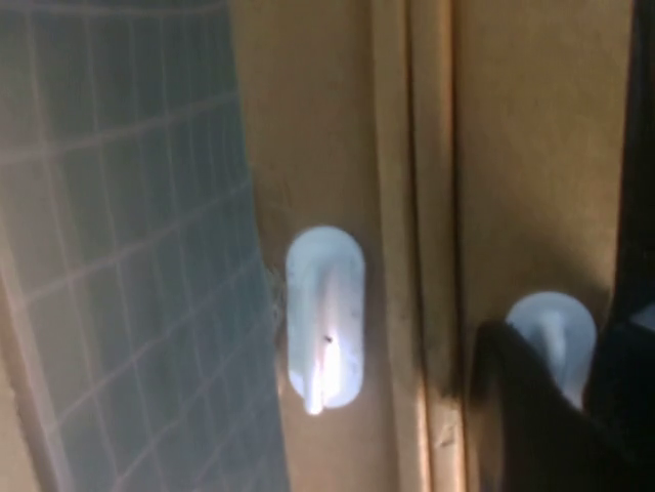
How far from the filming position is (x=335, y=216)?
4.56 inches

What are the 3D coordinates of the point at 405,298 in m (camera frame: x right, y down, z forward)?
(0.016, 0.009, 0.116)

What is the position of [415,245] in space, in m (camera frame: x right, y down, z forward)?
(0.018, -0.001, 0.114)

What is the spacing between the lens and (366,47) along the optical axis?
107 mm

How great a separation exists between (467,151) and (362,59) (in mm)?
24

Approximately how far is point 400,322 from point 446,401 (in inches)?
0.71

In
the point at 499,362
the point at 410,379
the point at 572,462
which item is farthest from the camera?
the point at 410,379

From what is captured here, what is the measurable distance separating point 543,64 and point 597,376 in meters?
0.056

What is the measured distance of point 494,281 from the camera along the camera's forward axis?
0.111m

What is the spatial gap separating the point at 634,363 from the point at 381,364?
4.4 centimetres

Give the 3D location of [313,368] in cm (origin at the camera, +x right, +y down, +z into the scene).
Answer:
(-0.1, 2.2, 11.7)

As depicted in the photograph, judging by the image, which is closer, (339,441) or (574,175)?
(574,175)

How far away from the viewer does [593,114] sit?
100mm

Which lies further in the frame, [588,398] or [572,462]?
[588,398]

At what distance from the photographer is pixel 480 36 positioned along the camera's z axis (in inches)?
3.98

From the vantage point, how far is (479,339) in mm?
113

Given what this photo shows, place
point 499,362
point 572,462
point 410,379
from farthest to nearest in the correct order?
point 410,379
point 499,362
point 572,462

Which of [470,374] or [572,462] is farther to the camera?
[470,374]

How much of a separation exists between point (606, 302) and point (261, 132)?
0.223 ft

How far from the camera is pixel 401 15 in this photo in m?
0.104

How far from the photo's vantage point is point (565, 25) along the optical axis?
0.321ft

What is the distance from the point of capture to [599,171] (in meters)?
0.102

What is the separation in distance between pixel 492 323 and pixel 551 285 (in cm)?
1.2
